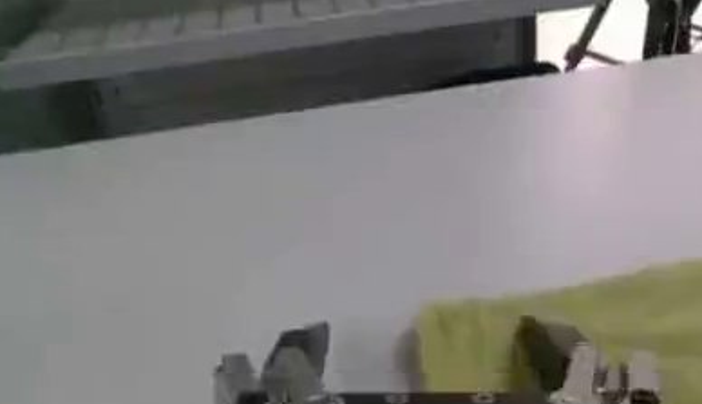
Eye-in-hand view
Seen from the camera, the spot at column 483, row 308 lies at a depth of 227mm.
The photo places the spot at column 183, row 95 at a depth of 1203mm.
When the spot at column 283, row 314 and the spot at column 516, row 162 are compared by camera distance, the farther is the spot at column 516, row 162.
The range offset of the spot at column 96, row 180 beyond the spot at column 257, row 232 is 66mm.
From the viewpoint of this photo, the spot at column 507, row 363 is 204mm away.
